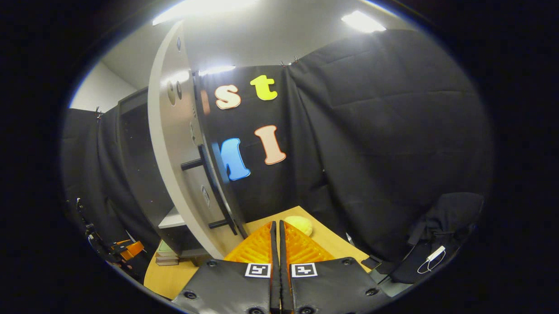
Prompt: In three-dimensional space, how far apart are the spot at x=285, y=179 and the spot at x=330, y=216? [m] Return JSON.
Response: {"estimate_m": 0.417}

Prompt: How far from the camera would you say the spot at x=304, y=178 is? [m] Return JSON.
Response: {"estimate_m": 0.902}

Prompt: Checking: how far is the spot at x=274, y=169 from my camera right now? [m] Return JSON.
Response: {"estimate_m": 0.861}

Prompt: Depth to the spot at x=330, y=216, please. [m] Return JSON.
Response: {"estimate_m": 0.845}

